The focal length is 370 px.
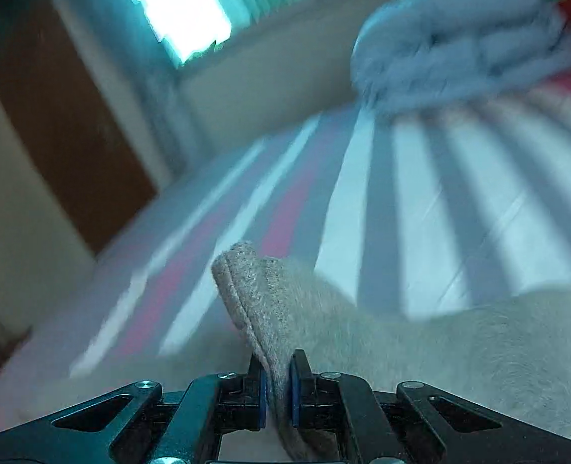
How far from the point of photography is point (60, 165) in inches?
81.75

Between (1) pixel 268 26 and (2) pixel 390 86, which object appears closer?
(2) pixel 390 86

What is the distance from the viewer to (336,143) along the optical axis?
888 mm

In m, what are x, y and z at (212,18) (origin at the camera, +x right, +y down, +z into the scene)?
(-0.360, -1.093, 1.650)

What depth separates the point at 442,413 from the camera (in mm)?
74

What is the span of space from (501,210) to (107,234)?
2.391 metres

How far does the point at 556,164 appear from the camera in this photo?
40.1 centimetres

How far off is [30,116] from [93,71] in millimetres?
620

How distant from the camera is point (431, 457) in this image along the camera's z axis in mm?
59

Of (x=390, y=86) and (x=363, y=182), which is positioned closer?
(x=363, y=182)

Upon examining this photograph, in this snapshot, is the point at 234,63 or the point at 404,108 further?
the point at 234,63

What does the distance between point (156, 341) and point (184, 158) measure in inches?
57.61

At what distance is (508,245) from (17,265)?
2451 millimetres

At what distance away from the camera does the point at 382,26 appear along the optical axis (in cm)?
74.2

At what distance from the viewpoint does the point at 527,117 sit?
557 mm

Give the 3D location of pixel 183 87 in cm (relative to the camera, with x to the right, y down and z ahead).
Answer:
(-50.9, -74.0, 174.8)

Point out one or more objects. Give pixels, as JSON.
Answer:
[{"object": "pants", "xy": [379, 348]}]

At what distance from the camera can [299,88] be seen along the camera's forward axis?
1.624 meters
